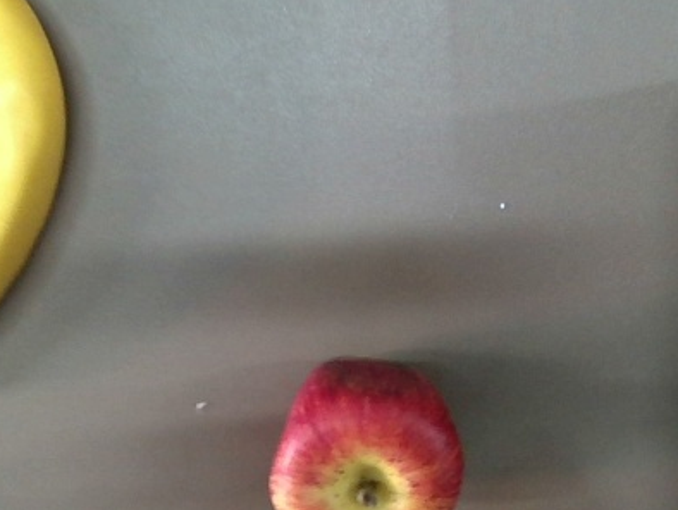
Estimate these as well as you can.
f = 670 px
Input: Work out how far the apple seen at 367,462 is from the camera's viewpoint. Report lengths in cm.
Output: 21.2
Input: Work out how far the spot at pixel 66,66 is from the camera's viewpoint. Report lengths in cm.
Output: 24.9
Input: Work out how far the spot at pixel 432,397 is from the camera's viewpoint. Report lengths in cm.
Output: 22.8
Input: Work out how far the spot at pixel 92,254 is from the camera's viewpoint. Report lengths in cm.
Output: 26.0
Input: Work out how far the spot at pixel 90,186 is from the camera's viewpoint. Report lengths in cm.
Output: 25.6
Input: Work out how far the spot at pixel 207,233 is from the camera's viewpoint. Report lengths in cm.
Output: 25.9
